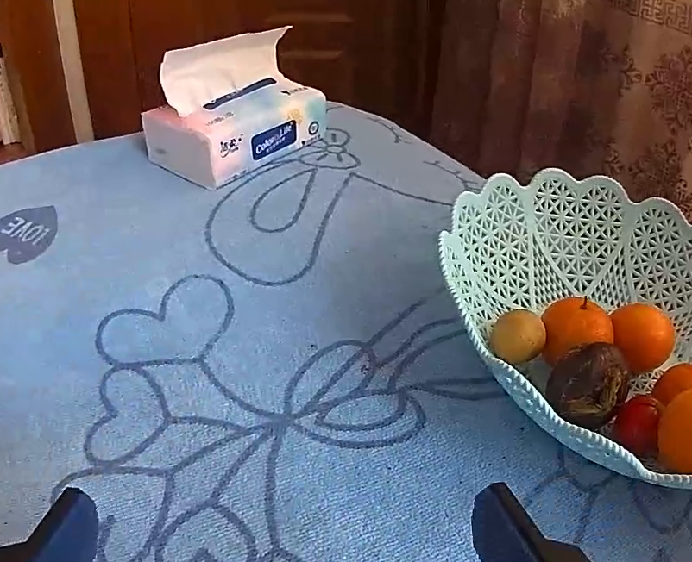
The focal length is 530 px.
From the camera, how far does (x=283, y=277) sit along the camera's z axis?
0.295m

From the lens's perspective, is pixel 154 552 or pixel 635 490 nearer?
pixel 154 552

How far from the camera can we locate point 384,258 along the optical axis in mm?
315

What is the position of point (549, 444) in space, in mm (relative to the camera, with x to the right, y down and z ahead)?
(92, 70, 216)

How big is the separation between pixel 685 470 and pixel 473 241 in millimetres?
156

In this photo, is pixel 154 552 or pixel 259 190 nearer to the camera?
pixel 154 552

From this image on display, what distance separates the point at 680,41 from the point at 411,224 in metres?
0.671

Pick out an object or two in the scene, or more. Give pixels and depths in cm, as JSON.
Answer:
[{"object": "tomato", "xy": [638, 421], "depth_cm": 20.1}]

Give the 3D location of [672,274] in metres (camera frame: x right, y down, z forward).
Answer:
(0.207, -0.010, 0.290)

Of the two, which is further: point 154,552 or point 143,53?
point 143,53

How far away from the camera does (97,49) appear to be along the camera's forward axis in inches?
39.51

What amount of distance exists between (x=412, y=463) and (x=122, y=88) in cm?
112.8

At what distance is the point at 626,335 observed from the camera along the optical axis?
9.28 inches

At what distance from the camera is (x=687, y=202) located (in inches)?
24.64

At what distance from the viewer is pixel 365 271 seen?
0.304 m

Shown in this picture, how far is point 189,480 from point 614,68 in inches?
33.53

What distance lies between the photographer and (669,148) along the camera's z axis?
0.739 meters

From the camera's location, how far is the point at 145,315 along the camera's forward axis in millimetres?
263
